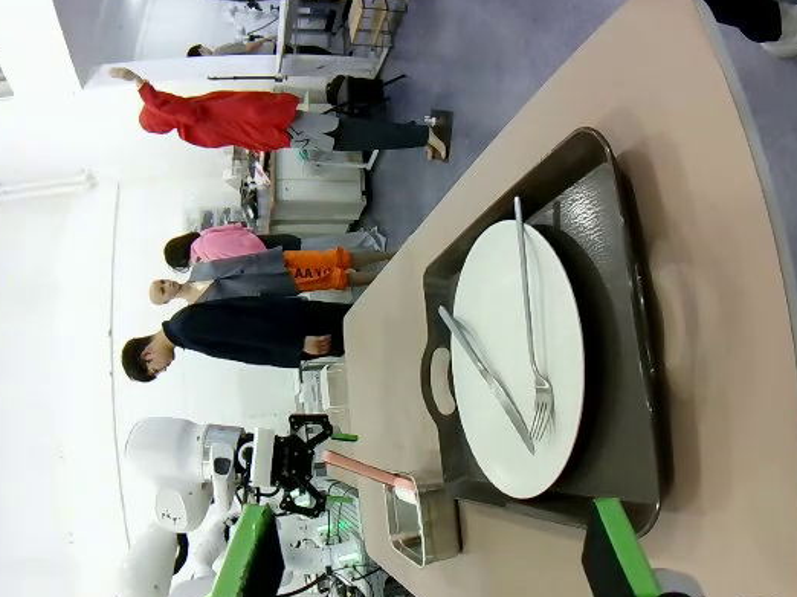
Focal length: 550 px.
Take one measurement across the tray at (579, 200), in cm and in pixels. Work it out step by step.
Physical size ≈ 29.7 cm
Opposite edges: (517, 184), (559, 521)
Size in the image = √((559 − 517)² + (521 − 184)²) = 340 px
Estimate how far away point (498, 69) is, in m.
2.072
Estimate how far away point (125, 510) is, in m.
4.237
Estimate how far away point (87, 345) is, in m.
4.324
